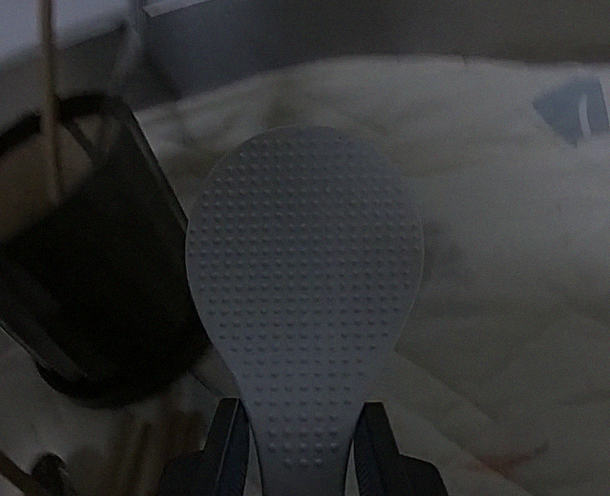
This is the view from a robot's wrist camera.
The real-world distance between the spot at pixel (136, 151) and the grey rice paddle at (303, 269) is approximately 9.9 centimetres.
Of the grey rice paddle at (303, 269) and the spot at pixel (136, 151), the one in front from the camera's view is the grey rice paddle at (303, 269).
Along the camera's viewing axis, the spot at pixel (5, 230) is 22.0 centimetres out.
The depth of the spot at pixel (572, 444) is 16.9 centimetres.
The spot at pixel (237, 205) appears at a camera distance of 13.3 centimetres.
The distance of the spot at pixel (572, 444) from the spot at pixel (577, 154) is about 16.7 centimetres.
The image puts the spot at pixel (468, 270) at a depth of 23.4 centimetres.
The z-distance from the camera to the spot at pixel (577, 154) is 26.2 centimetres.
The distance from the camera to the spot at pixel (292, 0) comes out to 26.4 centimetres.
